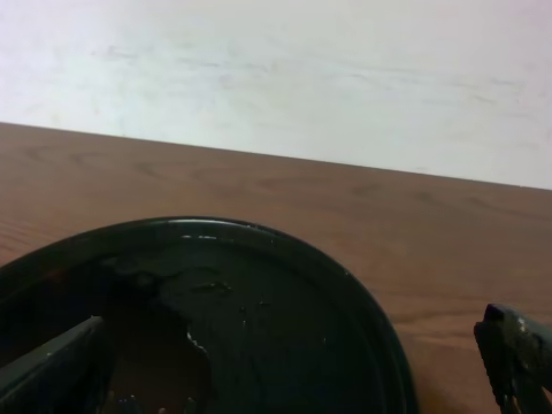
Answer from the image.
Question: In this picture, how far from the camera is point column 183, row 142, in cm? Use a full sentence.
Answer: The range from the camera to point column 183, row 142 is 64.1 centimetres.

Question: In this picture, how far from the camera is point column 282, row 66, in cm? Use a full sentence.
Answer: The range from the camera to point column 282, row 66 is 55.7 centimetres.

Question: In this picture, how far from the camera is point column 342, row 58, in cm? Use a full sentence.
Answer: The range from the camera to point column 342, row 58 is 54.5 centimetres.

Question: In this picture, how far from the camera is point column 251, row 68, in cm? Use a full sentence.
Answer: The range from the camera to point column 251, row 68 is 56.4 centimetres.

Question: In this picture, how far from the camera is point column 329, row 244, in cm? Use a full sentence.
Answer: The range from the camera to point column 329, row 244 is 42.2 centimetres.

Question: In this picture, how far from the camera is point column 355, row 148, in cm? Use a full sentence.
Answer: The range from the camera to point column 355, row 148 is 61.1 centimetres.

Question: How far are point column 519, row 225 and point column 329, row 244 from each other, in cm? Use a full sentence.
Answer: The 3D distance between point column 519, row 225 and point column 329, row 244 comes to 27.0 centimetres.

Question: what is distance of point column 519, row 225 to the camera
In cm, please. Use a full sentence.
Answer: The depth of point column 519, row 225 is 48.4 centimetres.

